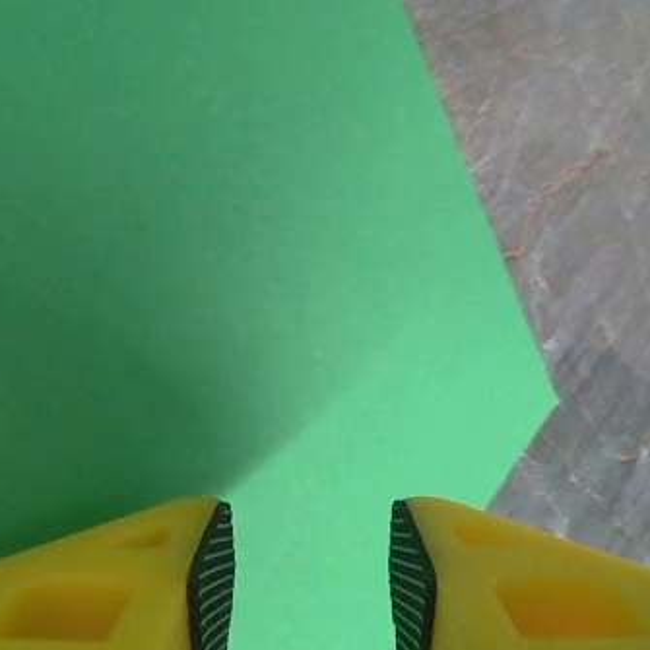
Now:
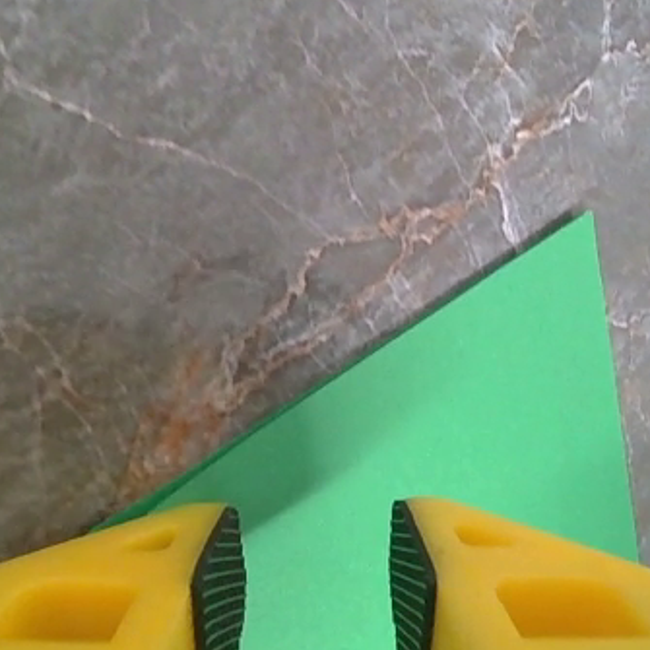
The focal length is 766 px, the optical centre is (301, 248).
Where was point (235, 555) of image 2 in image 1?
on the gripper
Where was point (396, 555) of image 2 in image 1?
on the gripper
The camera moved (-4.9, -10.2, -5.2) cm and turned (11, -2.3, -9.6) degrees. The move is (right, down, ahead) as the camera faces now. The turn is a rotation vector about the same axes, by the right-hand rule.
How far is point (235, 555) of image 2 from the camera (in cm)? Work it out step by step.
Same point in image 1: it moves with the camera, so can't triangulate
Depth by eye ≈ 9.1 cm
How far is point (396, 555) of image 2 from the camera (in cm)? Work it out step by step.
Same point in image 1: it moves with the camera, so can't triangulate
Depth by eye ≈ 9.3 cm
